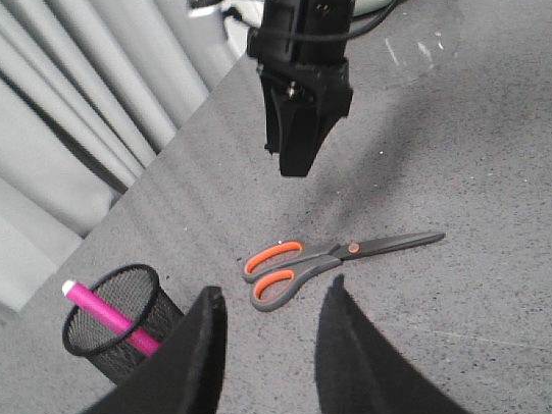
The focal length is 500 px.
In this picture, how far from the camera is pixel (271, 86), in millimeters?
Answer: Looks like 368 millimeters.
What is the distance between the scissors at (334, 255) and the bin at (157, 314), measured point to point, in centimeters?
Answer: ~16.9 centimeters
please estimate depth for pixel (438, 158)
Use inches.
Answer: Pixel (438, 158) sits about 20.4 inches away.
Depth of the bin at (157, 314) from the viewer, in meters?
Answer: Approximately 0.401 meters.
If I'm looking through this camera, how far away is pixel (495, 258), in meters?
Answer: It's roughly 0.402 meters from the lens.
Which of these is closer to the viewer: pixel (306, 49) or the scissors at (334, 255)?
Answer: Pretty sure it's pixel (306, 49).
